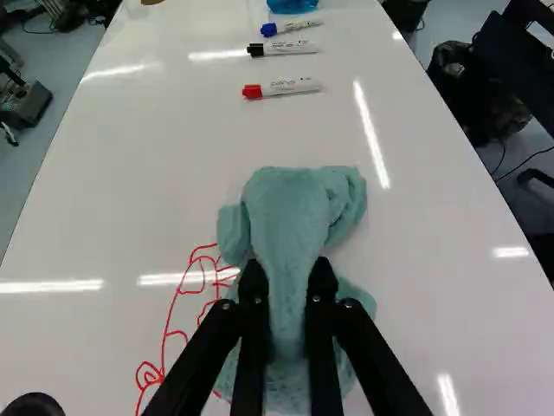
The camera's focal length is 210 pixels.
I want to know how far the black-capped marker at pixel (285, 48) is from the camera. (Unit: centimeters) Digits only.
35.0
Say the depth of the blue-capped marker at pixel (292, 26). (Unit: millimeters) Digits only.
383
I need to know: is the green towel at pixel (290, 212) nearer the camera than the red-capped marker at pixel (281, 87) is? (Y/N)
Y
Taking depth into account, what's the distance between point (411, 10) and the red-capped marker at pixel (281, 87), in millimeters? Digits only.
1691
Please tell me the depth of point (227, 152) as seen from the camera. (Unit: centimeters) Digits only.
27.9
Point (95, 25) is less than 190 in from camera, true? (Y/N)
Y
